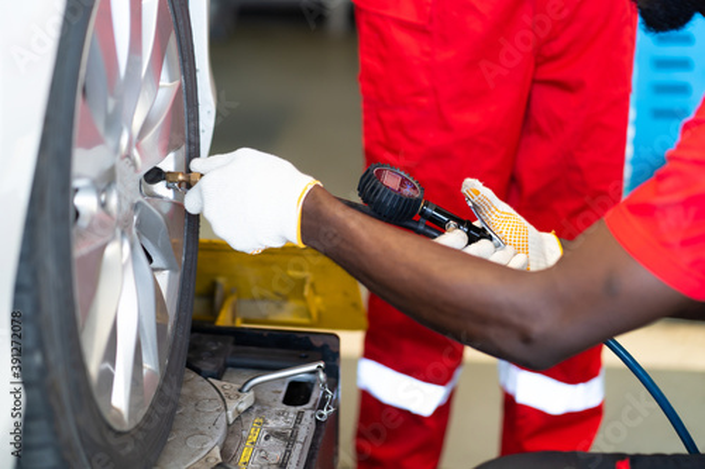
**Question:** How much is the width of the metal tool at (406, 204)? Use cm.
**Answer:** About 7 centimeters across.

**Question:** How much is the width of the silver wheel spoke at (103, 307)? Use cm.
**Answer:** About 3 centimeters across.

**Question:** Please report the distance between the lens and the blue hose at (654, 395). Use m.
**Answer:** Maybe 1.85 meters.

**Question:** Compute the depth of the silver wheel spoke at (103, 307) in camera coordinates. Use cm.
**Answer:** 150 centimeters or so.

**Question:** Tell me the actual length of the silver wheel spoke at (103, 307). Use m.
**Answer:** About 0.18 meters, I think.

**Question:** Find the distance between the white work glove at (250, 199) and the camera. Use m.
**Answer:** Estimated at 1.62 meters.

